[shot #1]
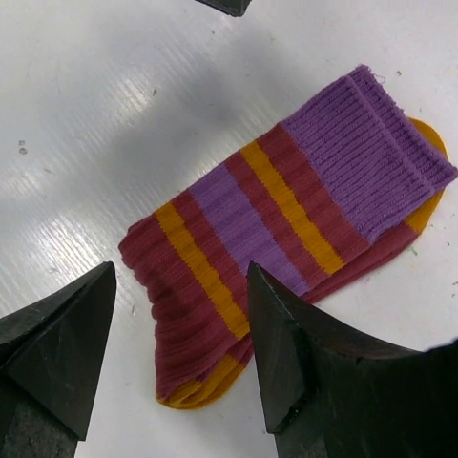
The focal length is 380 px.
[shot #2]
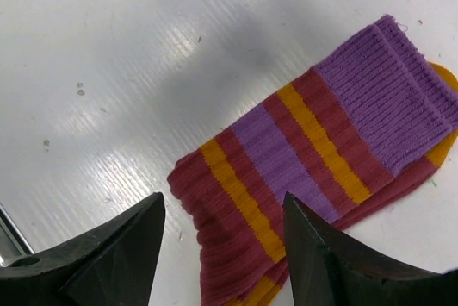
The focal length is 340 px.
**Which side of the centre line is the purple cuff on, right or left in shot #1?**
right

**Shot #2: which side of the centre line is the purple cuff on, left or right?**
right

